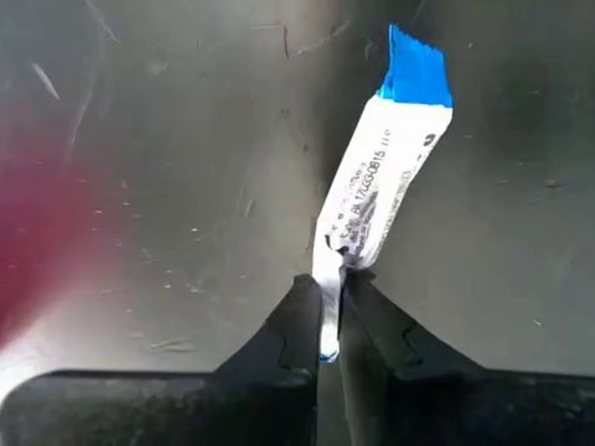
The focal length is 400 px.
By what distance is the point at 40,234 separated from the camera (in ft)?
0.501

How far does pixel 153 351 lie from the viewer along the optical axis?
17.9 centimetres

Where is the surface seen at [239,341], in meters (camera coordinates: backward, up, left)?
(-0.169, -0.050, 0.025)

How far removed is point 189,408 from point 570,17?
118 mm

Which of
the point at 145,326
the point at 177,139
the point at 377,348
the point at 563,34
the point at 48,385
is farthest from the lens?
the point at 145,326

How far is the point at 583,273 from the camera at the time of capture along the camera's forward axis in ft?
0.437

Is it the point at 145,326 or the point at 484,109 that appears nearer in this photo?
the point at 484,109

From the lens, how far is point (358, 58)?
109 millimetres

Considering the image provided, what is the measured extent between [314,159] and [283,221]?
0.025 metres

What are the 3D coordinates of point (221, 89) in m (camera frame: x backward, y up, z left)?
(-0.117, 0.039, 0.022)

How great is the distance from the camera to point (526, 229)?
128mm

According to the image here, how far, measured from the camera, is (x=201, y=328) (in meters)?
0.168

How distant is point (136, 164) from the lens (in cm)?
13.2

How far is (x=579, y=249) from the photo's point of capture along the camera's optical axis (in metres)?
0.129

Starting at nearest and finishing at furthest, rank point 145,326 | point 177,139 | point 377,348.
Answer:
point 377,348
point 177,139
point 145,326

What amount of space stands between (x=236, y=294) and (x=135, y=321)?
5.1 centimetres

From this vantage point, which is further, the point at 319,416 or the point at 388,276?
the point at 319,416

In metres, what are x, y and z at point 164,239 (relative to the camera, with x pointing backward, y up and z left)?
(-0.146, -0.006, 0.050)

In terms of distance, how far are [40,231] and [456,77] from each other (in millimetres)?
156

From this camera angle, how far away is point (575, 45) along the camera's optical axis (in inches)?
4.01

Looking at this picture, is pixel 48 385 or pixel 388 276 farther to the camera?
pixel 388 276

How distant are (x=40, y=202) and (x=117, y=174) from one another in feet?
0.121

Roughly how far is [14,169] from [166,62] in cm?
7.4
